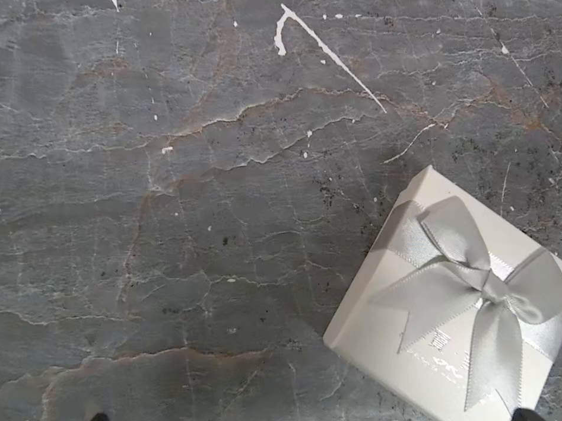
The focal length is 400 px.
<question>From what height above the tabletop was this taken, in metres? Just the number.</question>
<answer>0.17</answer>
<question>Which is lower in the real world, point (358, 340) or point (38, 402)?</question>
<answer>point (38, 402)</answer>
